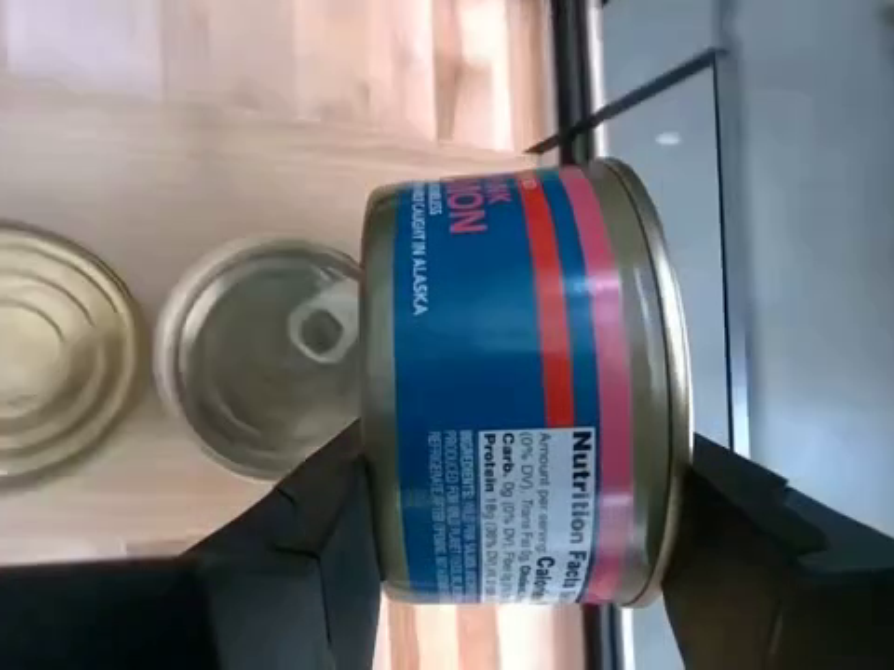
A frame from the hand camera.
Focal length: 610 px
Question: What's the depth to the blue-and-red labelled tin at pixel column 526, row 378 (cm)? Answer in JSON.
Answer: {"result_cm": 8.0}

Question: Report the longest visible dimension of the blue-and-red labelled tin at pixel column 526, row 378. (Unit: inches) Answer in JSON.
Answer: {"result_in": 2.6}

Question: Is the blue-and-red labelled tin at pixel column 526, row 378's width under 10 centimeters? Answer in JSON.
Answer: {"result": true}

